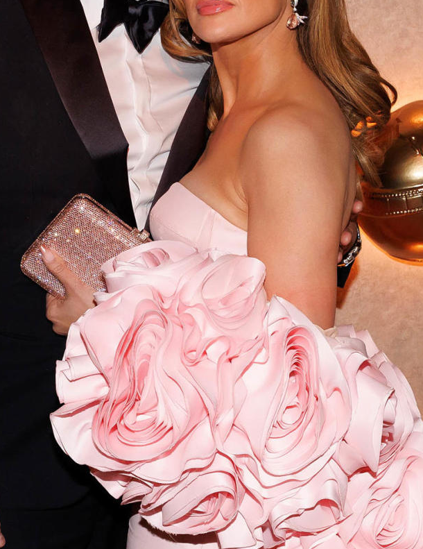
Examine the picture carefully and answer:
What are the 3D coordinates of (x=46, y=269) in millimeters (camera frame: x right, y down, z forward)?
(-333, -10, 1983)

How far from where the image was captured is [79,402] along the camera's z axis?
160 centimetres

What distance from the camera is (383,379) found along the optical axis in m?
1.58

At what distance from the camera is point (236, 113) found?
2041 millimetres

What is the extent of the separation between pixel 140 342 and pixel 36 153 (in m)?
0.65

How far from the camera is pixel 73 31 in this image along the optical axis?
6.69ft

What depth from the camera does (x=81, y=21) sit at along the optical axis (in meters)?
2.06

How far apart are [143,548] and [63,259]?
574 mm

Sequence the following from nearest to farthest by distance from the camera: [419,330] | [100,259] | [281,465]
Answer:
[281,465] < [100,259] < [419,330]

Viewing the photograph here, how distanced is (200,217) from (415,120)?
871 mm

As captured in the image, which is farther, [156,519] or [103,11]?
[103,11]

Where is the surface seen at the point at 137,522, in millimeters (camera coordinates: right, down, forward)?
(-144, 479, 1925)

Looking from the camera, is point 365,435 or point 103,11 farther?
point 103,11

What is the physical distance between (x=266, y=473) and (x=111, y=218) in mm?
692

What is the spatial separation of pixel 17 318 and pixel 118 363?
60 cm

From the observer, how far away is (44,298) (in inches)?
80.7

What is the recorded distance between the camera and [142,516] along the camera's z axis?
1.66 meters

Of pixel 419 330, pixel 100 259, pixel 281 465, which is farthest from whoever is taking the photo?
pixel 419 330

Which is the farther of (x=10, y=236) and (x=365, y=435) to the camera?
(x=10, y=236)

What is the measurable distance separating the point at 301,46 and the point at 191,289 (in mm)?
834

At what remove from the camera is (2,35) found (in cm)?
197

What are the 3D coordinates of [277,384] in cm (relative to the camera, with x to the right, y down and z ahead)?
(10, 16, 147)

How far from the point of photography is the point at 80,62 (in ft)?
6.61
